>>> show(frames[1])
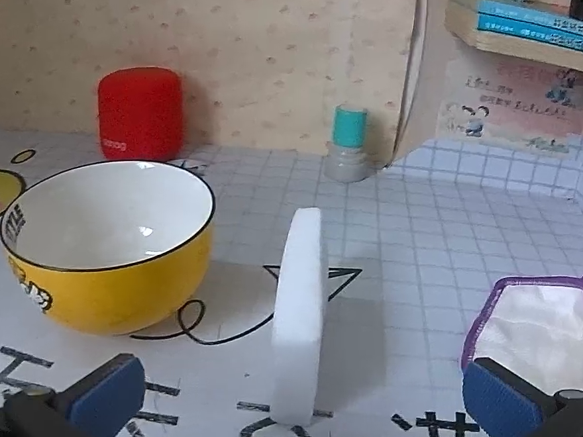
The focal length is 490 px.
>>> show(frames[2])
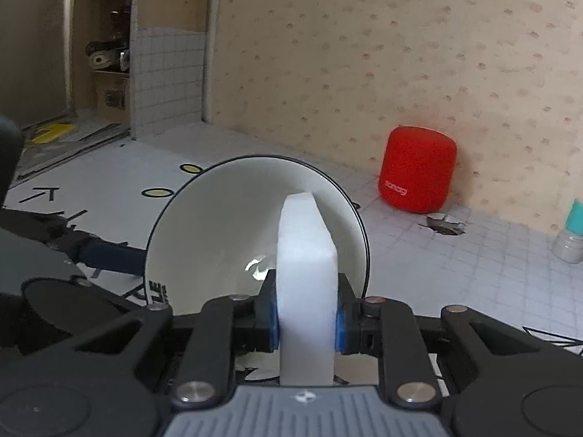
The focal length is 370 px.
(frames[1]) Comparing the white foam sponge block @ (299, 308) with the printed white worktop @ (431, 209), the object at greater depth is the printed white worktop.
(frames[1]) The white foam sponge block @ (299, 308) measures 0.020 m across.
